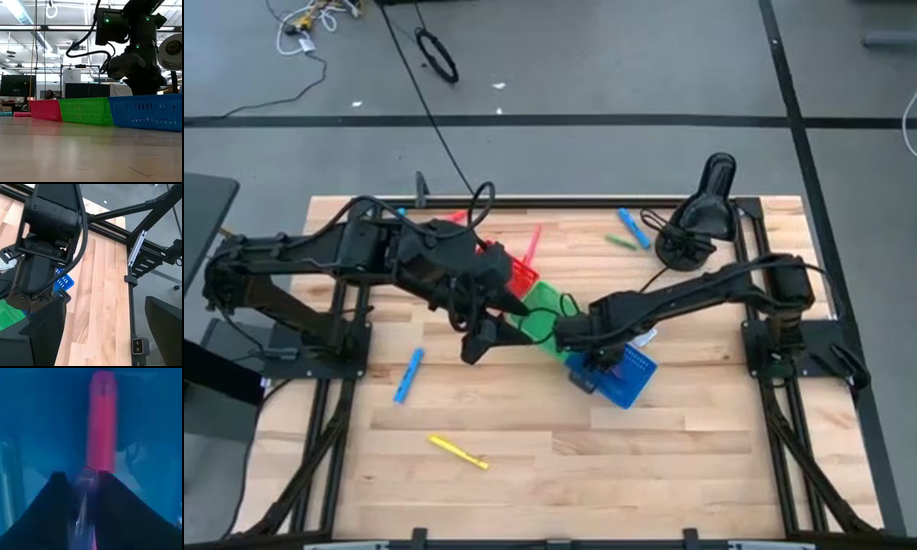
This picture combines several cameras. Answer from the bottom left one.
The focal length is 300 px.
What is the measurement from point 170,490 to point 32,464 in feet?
0.200

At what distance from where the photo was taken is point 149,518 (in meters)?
0.074

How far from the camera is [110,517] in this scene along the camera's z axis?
2.93 inches

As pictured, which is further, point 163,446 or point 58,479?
point 163,446

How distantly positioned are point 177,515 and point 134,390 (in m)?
0.058

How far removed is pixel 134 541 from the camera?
0.210 feet

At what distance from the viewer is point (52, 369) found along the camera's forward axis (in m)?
0.113

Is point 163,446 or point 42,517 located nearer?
point 42,517

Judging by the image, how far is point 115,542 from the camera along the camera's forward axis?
70mm

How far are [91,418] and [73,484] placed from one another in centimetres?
3.0

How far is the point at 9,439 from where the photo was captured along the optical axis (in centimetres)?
12.4

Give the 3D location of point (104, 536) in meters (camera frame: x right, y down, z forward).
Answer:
(0.003, 0.019, 0.078)

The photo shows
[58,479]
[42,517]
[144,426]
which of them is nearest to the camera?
[42,517]

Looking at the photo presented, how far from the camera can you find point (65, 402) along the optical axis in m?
0.119

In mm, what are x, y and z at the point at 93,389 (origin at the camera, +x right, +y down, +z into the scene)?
(1, -26, 113)

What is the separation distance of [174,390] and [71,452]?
48 millimetres

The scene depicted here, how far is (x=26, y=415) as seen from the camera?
0.395 ft

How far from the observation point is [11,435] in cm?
12.3

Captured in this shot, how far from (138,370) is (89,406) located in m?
0.023

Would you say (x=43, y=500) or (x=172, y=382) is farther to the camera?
(x=172, y=382)

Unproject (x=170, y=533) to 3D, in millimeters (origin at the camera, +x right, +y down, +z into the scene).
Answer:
(16, 16, 68)

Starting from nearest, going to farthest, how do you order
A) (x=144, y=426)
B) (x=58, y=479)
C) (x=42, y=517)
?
(x=42, y=517)
(x=58, y=479)
(x=144, y=426)
